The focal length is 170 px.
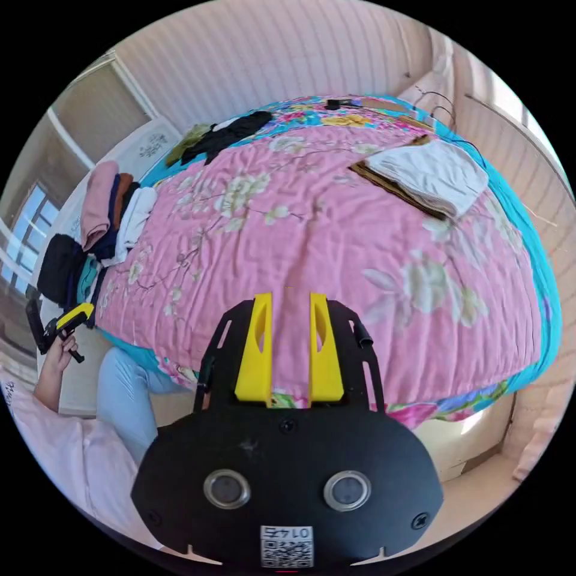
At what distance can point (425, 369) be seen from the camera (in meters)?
0.146

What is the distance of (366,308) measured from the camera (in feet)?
0.603

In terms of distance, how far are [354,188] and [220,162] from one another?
46.2 centimetres

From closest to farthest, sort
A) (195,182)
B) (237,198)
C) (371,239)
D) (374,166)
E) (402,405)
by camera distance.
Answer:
(402,405) < (371,239) < (374,166) < (237,198) < (195,182)

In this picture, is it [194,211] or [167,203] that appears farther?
[167,203]

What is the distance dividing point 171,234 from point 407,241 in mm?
519

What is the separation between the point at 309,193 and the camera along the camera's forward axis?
0.281 metres

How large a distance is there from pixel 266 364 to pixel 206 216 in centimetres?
40.3

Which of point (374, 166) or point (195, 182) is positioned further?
point (195, 182)

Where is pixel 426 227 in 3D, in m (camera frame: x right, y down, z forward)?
(0.216, -0.104, 0.199)

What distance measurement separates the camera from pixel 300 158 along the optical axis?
0.330 m

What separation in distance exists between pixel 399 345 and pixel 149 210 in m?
0.827

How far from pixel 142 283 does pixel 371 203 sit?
51.9 cm

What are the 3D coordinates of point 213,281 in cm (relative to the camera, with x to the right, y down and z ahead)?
(-12.4, -2.1, 26.0)

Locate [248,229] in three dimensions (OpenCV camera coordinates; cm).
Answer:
(-7.0, -11.2, 27.6)

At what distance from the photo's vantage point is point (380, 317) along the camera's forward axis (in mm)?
178

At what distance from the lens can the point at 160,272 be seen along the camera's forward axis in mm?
316

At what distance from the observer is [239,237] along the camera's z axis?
276mm

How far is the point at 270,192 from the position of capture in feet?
1.020

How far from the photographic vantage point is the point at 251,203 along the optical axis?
308 millimetres

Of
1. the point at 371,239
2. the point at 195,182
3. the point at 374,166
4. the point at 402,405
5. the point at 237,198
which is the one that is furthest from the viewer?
the point at 195,182

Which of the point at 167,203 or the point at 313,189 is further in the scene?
the point at 167,203

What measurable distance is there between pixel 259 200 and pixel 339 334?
0.317 metres
